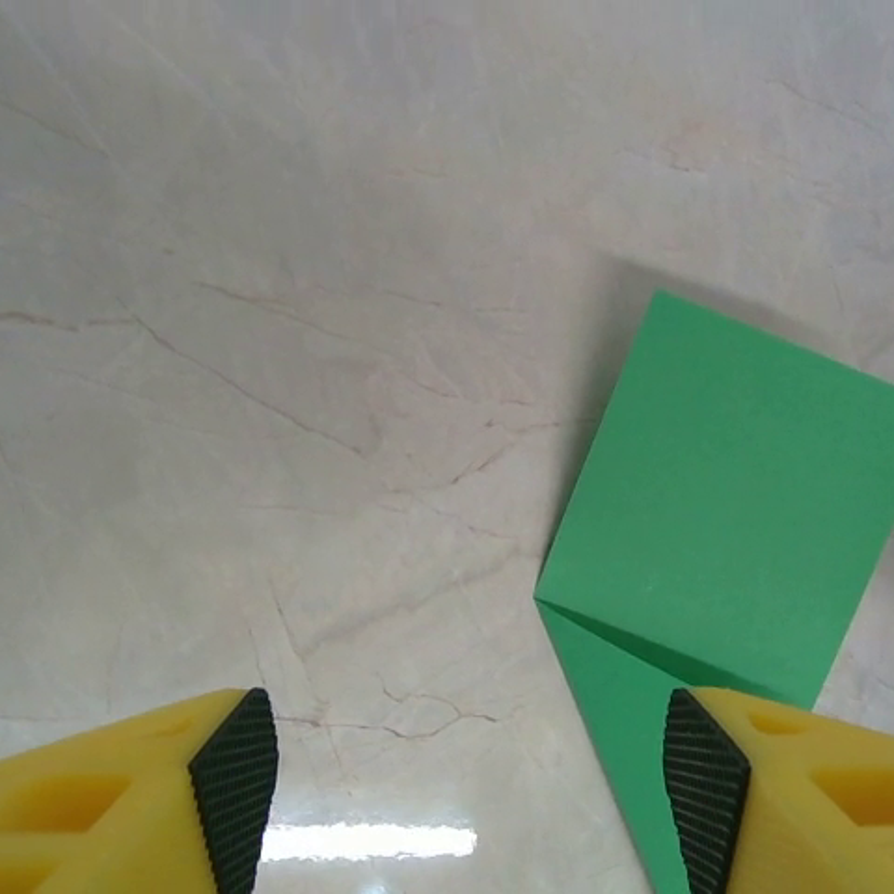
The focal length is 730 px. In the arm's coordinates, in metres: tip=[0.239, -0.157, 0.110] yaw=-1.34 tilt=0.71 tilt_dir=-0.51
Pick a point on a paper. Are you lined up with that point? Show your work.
Paper: pixel (753, 464)
Where the gripper would land if it went straight down: (266, 615)
Error right in the image ≈ 0.129 m
Error up in the image ≈ 0.036 m
Image right, in the arm's axes = (cos(yaw), sin(yaw)) = (cos(-1.34), sin(-1.34)) = (0.229, -0.973)
Image up, in the arm's axes = (-sin(yaw), cos(yaw)) = (0.973, 0.229)
Move = error right × image right + error up × image up = 0.129 × (0.229, -0.973) + 0.036 × (0.973, 0.229) = (0.065, -0.117) m
Goal = tip + move = (0.239, -0.157) + (0.065, -0.117) = (0.304, -0.274) m
Length of the move = √(0.065² + (-0.117)²) = 0.134 m
Lined up (within 0.02 m)? 0.134 ≥ 0.02, so no
